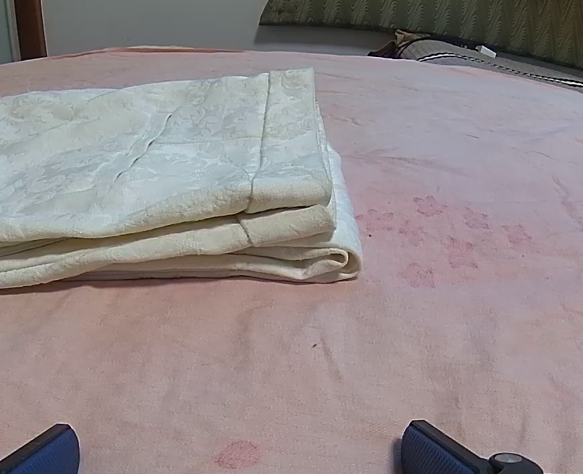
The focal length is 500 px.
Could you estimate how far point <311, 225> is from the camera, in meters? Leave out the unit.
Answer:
0.209
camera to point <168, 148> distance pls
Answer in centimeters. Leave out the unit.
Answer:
29.8
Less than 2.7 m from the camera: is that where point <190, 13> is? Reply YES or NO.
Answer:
YES
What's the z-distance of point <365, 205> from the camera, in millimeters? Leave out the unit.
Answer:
287
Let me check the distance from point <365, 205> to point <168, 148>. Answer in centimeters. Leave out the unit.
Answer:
12.2
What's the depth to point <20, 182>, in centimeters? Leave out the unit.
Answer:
25.6
